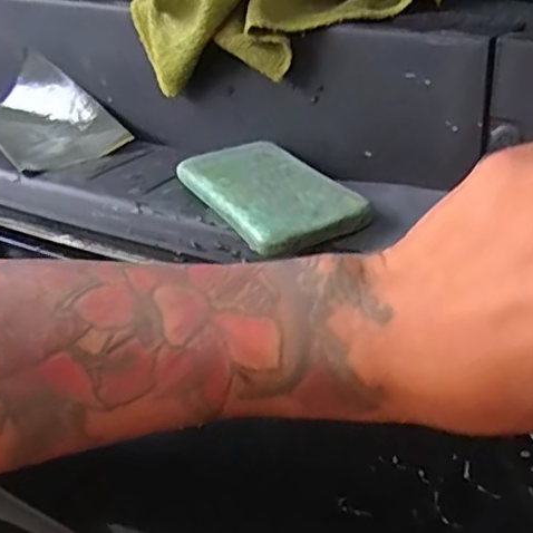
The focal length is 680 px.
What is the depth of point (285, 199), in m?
0.33
